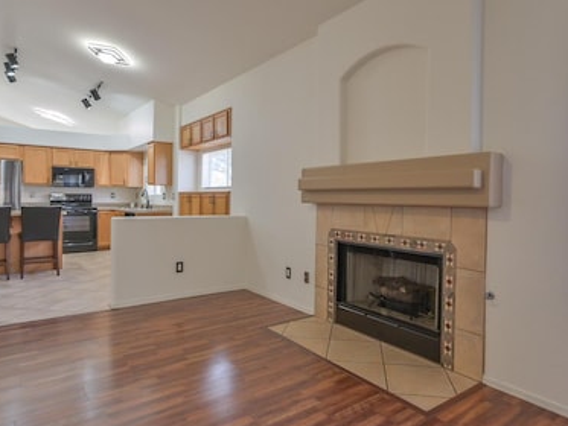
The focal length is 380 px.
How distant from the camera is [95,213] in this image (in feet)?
25.7

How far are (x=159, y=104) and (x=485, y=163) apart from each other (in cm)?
591

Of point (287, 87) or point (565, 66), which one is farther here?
point (287, 87)

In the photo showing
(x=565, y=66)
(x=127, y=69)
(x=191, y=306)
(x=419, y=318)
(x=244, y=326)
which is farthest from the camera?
(x=127, y=69)

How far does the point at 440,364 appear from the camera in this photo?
2.54m

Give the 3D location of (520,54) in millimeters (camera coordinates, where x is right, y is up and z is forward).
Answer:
(1374, 925, 2116)

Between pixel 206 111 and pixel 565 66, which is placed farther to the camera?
pixel 206 111

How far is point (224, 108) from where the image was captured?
17.4 feet

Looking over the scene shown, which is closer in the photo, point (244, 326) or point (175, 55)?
point (244, 326)

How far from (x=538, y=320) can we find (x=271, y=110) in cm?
329

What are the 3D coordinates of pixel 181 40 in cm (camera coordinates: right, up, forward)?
(-112, 194, 431)

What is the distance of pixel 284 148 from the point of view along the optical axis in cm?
416

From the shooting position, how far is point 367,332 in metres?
3.14

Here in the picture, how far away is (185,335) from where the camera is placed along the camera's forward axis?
3.19 metres

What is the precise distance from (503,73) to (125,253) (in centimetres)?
366

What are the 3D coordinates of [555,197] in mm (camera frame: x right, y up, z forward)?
(1464, 88, 1975)

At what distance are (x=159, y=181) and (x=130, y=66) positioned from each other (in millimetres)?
2165

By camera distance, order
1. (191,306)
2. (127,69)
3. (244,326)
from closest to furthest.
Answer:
1. (244,326)
2. (191,306)
3. (127,69)

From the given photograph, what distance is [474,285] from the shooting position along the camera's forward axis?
2342 millimetres

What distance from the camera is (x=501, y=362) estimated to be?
87.8 inches

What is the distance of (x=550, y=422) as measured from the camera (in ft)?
6.28

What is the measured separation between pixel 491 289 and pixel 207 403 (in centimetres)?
177

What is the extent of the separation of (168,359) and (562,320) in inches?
95.8
